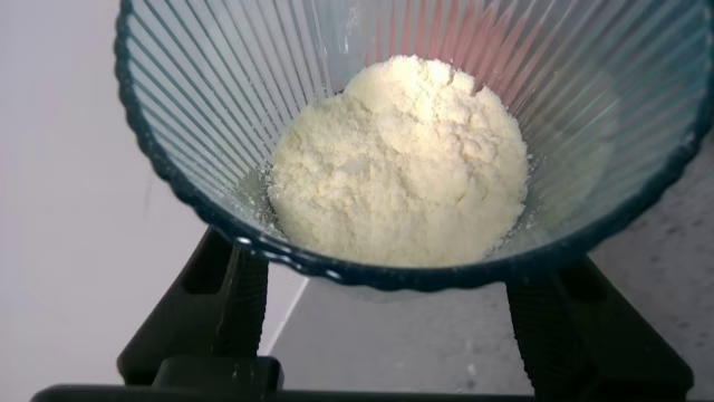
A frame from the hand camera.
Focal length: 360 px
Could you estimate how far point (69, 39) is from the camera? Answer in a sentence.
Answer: The distance between the camera and point (69, 39) comes out to 33.7 cm.
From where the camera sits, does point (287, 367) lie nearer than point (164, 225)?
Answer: no
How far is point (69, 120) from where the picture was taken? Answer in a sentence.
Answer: Point (69, 120) lies at roughly 36.4 cm from the camera.
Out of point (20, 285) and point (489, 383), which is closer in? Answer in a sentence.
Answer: Measured from the camera, the closer of point (20, 285) and point (489, 383) is point (489, 383).
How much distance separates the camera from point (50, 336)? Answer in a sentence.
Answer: The scene depth at point (50, 336) is 44.6 cm.
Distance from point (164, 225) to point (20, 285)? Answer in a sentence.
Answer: The distance separating point (20, 285) and point (164, 225) is roughly 16.9 cm.
